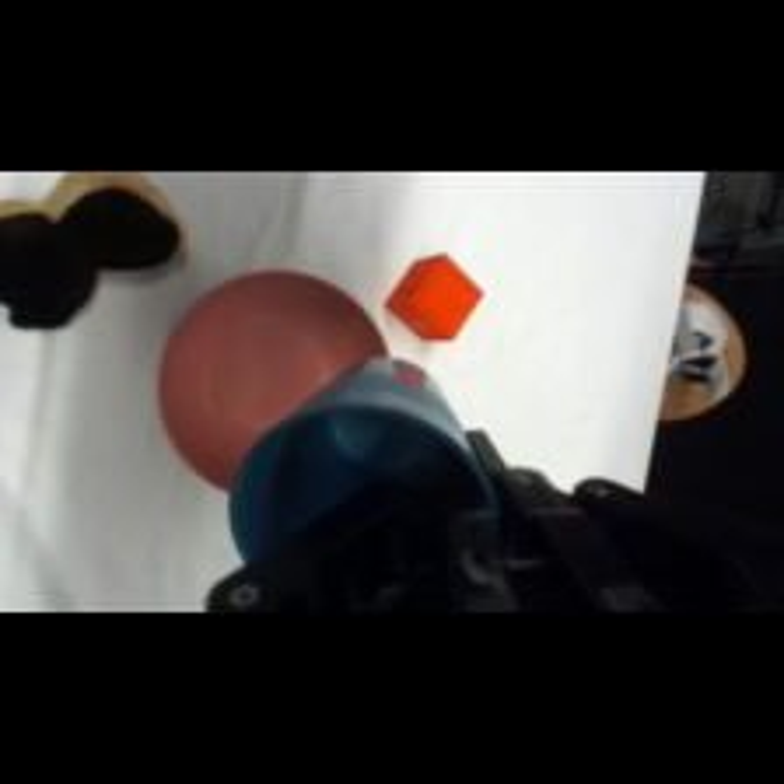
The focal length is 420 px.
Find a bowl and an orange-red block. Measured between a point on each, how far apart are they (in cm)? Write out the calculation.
Bowl: pixel (246, 376), depth ~ 35.9 cm
Orange-red block: pixel (432, 295), depth ~ 37.3 cm
Offset across the image ~ 17.4 cm
Depth offset = 37.3 - 35.9 = 1.4 cm
Distance = sqrt(offset across the image**2 + depth offset**2) = sqrt(17.4**2 + 1.4**2) = 17.5 cm
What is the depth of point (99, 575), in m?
0.334
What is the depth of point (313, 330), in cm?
37.1
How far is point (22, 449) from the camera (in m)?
0.303
